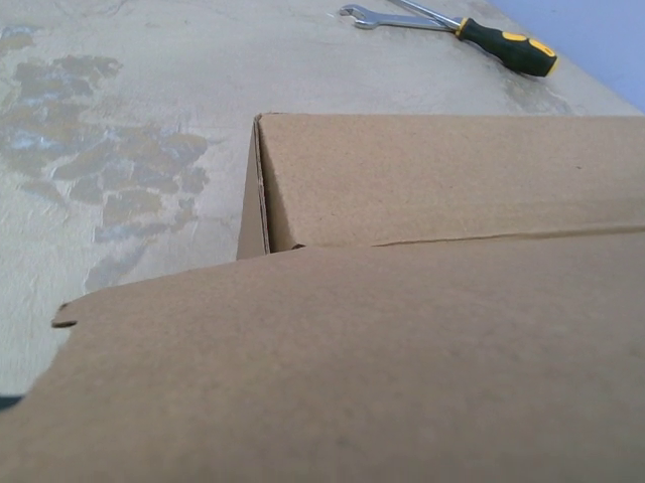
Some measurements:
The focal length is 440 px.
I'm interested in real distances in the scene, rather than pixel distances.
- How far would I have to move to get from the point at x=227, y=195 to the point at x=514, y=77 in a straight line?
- Best guess: 35.5 cm.
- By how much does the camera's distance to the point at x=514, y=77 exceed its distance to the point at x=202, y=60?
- Roughly 15.2 cm.
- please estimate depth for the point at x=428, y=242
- It's about 11.3 cm away.
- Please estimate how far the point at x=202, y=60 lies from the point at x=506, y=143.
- 22.8 cm or so.
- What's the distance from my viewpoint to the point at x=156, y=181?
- Depth: 21.8 cm.
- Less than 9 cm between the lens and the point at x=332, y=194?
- no
